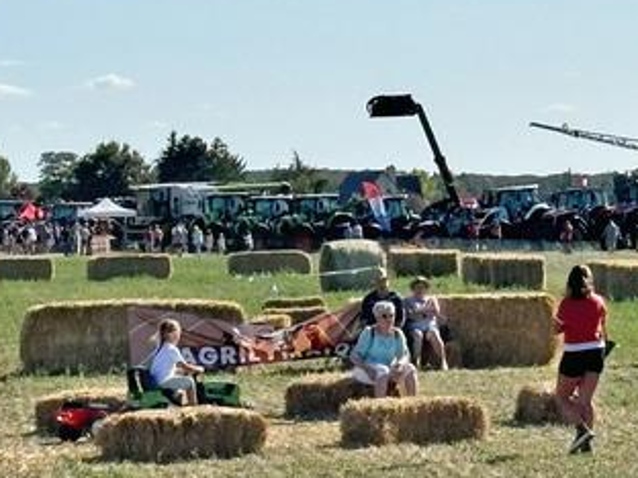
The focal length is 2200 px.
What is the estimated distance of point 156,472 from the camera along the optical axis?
48.9 feet

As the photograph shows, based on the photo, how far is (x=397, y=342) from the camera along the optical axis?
18865 millimetres

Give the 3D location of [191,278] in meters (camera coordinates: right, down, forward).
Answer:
(-2.93, 0.91, 50.49)

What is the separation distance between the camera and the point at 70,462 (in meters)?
15.7

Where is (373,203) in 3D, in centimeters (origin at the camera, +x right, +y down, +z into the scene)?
(197, -130, 7979)

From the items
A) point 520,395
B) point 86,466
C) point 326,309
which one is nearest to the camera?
point 86,466

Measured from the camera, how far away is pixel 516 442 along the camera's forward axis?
16401mm

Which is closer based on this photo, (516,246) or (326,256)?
(326,256)

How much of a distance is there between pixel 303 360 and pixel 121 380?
246cm

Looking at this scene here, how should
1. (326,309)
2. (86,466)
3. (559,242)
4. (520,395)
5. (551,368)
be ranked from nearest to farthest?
1. (86,466)
2. (520,395)
3. (551,368)
4. (326,309)
5. (559,242)

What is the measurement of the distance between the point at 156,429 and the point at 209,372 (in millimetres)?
7582

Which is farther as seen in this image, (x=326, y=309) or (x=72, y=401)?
(x=326, y=309)

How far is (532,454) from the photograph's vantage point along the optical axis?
15.5m

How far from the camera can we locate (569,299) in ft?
52.4

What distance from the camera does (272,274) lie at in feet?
171

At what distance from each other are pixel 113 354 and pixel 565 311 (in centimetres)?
1041

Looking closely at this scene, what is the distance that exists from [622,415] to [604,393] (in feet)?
7.03

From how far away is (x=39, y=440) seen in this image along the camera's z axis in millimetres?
17873

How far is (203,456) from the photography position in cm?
1577

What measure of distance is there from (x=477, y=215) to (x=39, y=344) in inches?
1969

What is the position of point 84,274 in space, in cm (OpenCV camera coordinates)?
(-588, 90, 5537)

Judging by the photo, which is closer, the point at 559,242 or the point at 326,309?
the point at 326,309

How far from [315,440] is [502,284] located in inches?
999
